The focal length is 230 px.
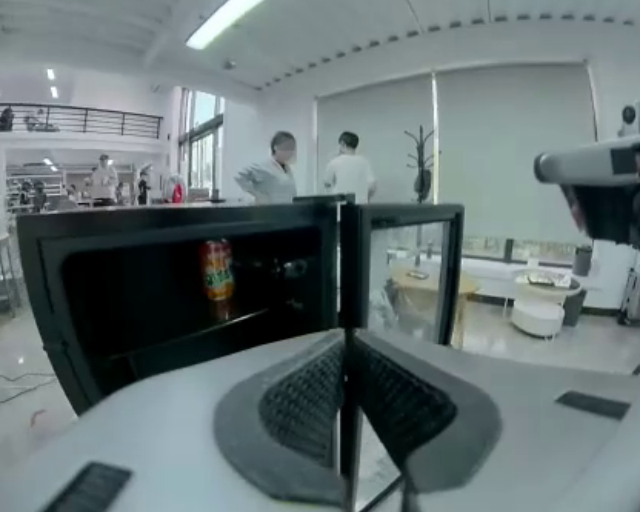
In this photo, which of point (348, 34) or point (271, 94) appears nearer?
point (348, 34)

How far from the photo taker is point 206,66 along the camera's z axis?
7.811 ft

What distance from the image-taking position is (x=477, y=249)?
7.344 ft

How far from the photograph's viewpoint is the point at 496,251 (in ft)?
6.954

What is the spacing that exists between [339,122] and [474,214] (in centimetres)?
208.4

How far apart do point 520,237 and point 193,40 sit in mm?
3760

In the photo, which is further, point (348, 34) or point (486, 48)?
point (348, 34)

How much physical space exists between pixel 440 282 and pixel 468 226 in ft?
7.055

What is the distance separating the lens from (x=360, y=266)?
0.319 m

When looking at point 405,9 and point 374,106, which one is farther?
point 374,106

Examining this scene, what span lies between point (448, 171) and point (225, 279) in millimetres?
2535

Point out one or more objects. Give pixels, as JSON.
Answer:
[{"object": "fridge", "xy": [159, 288]}]

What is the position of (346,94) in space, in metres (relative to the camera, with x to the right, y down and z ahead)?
(0.324, -2.144, 2.611)

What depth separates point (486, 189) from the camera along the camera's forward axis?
6.559ft

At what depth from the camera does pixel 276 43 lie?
6.499ft

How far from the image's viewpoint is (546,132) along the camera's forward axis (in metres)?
1.477

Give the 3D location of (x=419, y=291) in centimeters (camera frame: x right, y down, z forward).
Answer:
(22.1, 8.4, 49.7)

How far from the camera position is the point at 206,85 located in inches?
102.87
